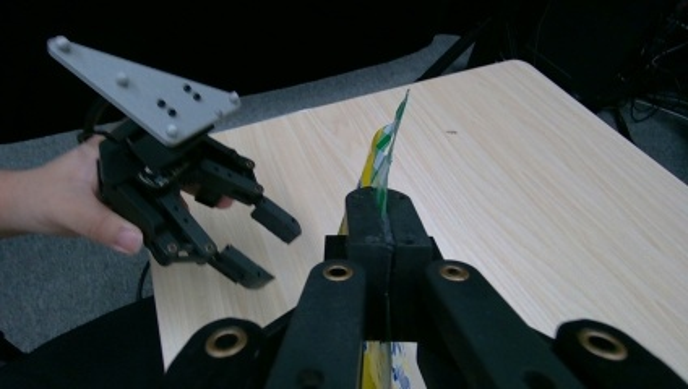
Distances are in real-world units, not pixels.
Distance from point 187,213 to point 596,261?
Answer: roughly 382 mm
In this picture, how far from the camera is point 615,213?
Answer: roughly 390 mm
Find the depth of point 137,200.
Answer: roughly 215 mm
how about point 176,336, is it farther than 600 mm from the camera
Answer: no
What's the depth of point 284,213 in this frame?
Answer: roughly 282 mm
